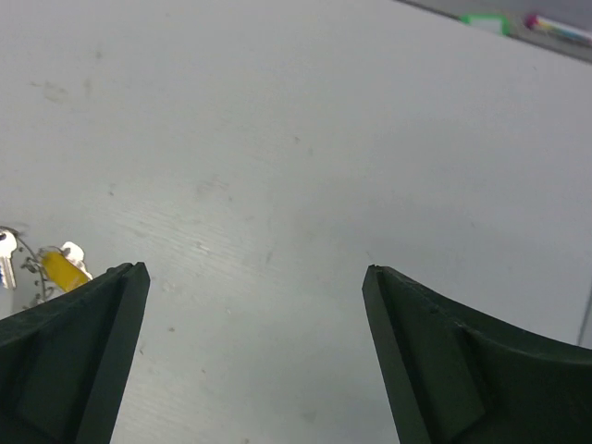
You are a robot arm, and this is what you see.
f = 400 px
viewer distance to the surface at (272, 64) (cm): 37.8
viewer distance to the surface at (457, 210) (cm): 36.0
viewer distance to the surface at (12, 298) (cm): 32.6
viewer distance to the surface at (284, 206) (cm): 35.3
